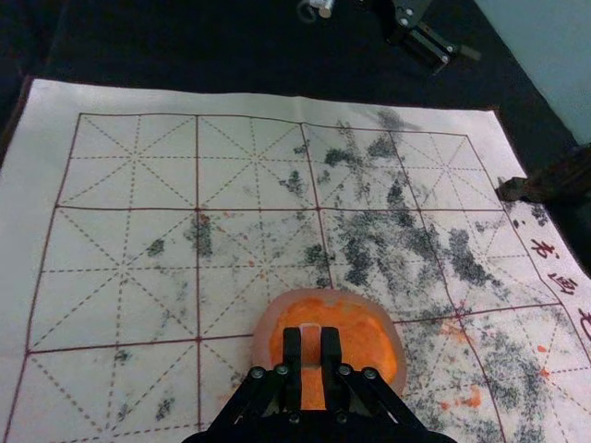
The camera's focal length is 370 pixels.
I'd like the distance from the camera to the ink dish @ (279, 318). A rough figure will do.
approximately 0.24 m

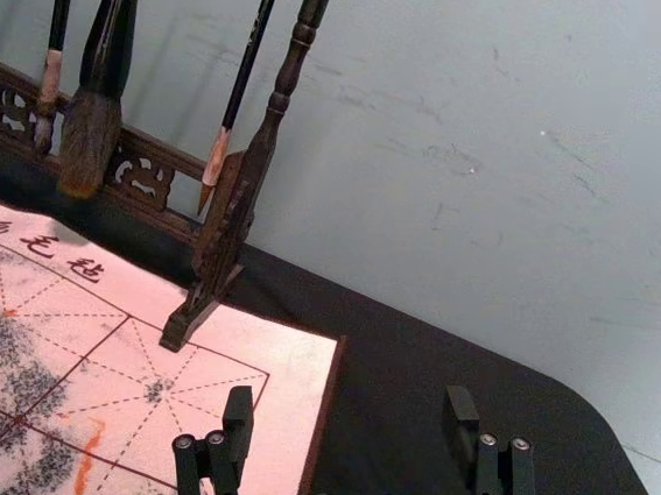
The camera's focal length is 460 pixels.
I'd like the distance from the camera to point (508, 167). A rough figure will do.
approximately 0.40 m

